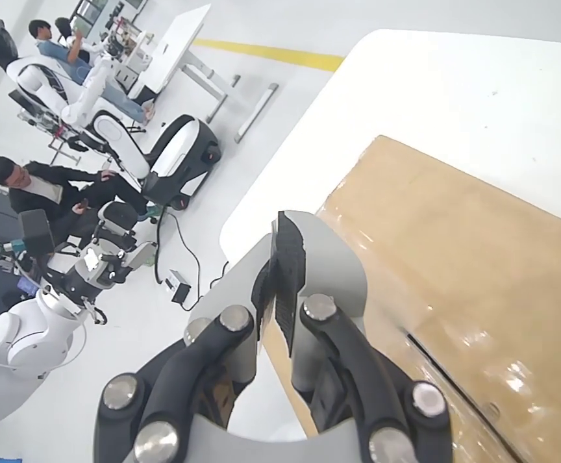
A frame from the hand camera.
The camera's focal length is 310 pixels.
Q: depth of the spot at pixel (419, 400)
Use inches.
A: 2.6
Q: Judge whether the spot at pixel (128, 258) lies more than 35 inches away from the camera.
A: no
Q: Which sits closer to the camera, the spot at pixel (22, 458) or the spot at pixel (135, 356), in this frame?
A: spot at pixel (135, 356)
Q: Quick sanity check: the spot at pixel (342, 227) more than 23 inches out from the camera?
A: no
Q: Could you work out the distance between the spot at pixel (342, 227) and the spot at pixel (419, 400) (inches)?
A: 9.2
Q: At what distance from the camera does the spot at pixel (517, 120) appear (inches)?
A: 14.9
Q: the depth at the spot at pixel (428, 307) (inches)?
A: 8.5
Q: Report the point-to-point distance between the spot at pixel (428, 307) and the spot at pixel (135, 356). Use inches.
A: 94.8
